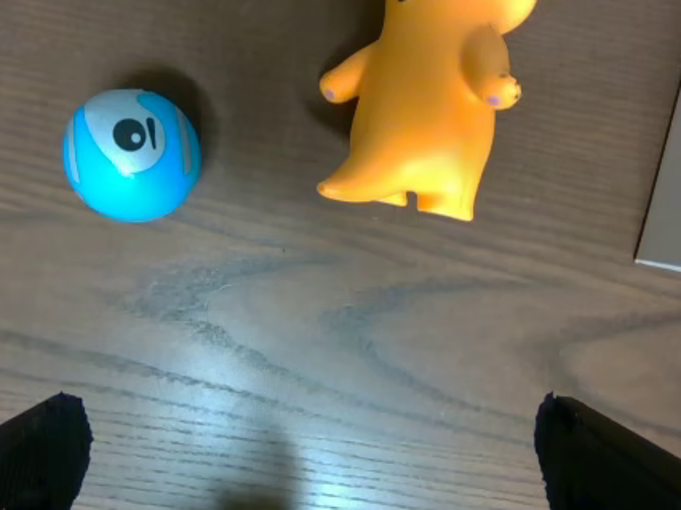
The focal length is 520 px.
Which direction, left or right as seen by the camera, moves the blue ball horizontally farther from the yellow toy?
Options: right | left
Answer: left
Would moving the blue ball a bit to the right, as the camera sees it, bring it sideways closer to the yellow toy?
Options: no | yes
Answer: yes
